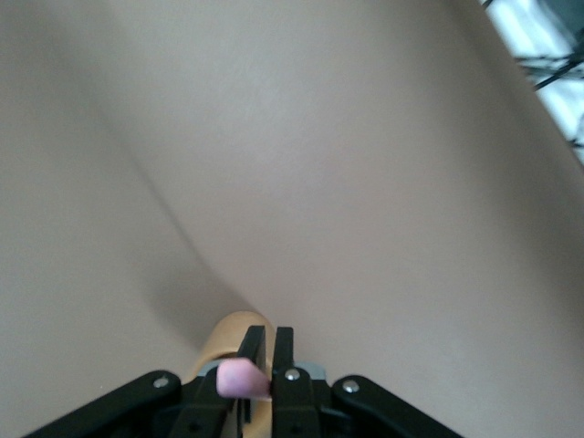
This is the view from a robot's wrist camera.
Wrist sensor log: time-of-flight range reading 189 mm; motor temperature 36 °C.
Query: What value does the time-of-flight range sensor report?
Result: The time-of-flight range sensor reports 189 mm.
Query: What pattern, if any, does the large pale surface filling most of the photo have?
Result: The surface is plain and has no printed pattern, showing only soft shading and shadows.
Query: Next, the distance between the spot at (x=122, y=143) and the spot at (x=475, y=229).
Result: ~419 millimeters
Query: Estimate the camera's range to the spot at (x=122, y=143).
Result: I'd estimate 397 millimeters.
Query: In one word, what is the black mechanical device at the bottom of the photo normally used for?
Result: Gripping
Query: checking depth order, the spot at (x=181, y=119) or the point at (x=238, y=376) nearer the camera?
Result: The point at (x=238, y=376) is closest.
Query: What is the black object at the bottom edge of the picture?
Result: It is a robotic gripper with two black jaws.
